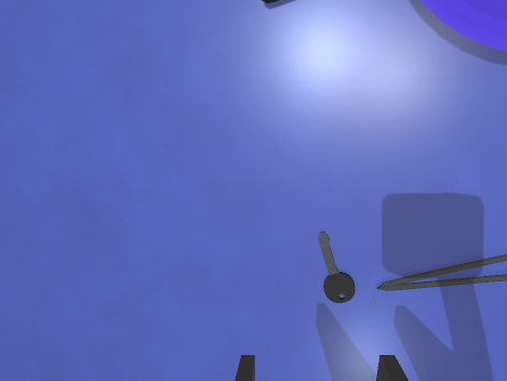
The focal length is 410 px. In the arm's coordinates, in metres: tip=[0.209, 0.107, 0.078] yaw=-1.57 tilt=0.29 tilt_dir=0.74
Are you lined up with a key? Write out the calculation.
Key: at (335, 277)
Going straight down, the gripper lands at: (336, 250)
Gap right in the picture ≈ 0.000 m
Gap up in the picture ≈ -0.017 m
Picture right, in the arm's axes = (cos(yaw), sin(yaw)) = (cos(-1.57), sin(-1.57)) = (0.001, -1.000)
Picture up, in the arm's axes = (-sin(yaw), cos(yaw)) = (1.000, 0.001)
Move = gap right × picture right + gap up × picture up = 0.000 × (0.001, -1.000) + (-0.017) × (1.000, 0.001) = (-0.017, 0.000) m
Target = tip + move = (0.209, 0.107) + (-0.017, 0.000) = (0.192, 0.107) m
Length of the move = √((-0.017)² + 0.000²) = 0.017 m
Lined up (within 0.02 m)? 0.017 < 0.02, so yes
